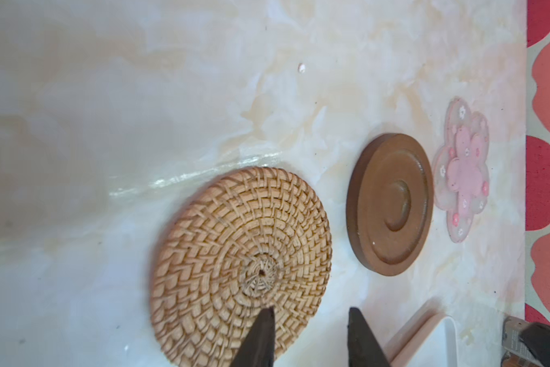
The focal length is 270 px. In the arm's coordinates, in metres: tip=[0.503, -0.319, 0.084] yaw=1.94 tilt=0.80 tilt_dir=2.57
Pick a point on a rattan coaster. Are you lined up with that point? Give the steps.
Rattan coaster: pixel (240, 271)
Spot straight below the gripper: (236, 264)
Offset right in the picture ≈ 0.003 m
Offset up in the picture ≈ -0.004 m
Picture right, in the arm's axes = (cos(yaw), sin(yaw)) = (cos(1.94), sin(1.94)) = (-0.361, 0.933)
Picture up, in the arm's axes = (-sin(yaw), cos(yaw)) = (-0.933, -0.361)
Move = offset right * picture right + offset up * picture up = 0.003 * (-0.361, 0.933) + (-0.004) * (-0.933, -0.361) = (0.003, 0.004) m
Target = tip + move = (0.503, -0.319) + (0.003, 0.004) = (0.506, -0.315) m
Length of the move = sqrt(0.003^2 + 0.004^2) = 0.005 m
Lined up (within 0.02 m)? 0.005 < 0.02, so yes
